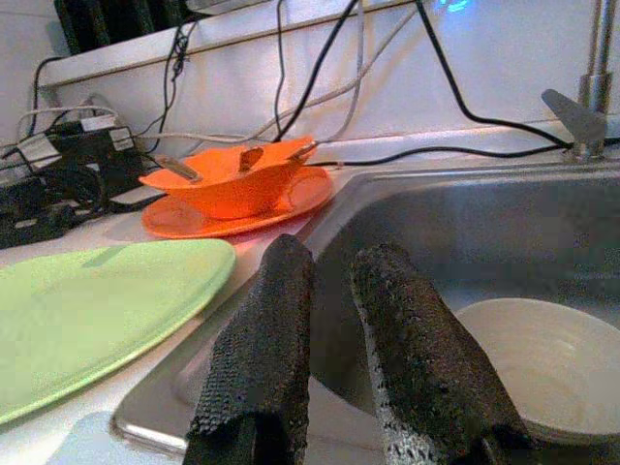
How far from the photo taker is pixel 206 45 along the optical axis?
595mm

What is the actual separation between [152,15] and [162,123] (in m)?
0.186

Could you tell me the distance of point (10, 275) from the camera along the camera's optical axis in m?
0.352

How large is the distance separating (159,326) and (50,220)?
14.18 inches

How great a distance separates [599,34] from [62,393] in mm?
535

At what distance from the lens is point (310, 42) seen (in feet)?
1.759

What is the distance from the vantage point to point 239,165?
0.511m

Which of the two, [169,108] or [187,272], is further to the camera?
[169,108]

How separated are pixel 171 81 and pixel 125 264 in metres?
0.419

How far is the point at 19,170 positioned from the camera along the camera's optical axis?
0.702 meters

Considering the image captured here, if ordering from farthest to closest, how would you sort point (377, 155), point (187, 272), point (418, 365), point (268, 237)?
point (377, 155) > point (268, 237) > point (187, 272) > point (418, 365)

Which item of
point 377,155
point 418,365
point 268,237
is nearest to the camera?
point 418,365

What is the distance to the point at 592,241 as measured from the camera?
0.410 m

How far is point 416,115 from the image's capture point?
0.532m

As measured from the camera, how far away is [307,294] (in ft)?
0.271

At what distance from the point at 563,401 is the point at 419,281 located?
0.353 metres

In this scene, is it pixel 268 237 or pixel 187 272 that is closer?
pixel 187 272

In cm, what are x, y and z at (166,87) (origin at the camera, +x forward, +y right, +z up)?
(66.8, -25.0, 24.3)

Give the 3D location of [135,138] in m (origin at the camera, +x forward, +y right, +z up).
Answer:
(0.718, -0.326, 0.167)

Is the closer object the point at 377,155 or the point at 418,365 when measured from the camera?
the point at 418,365

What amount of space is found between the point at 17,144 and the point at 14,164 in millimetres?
40

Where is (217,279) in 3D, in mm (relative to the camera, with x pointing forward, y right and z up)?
(274, -66, -37)

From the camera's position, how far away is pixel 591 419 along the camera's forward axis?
1.022 ft
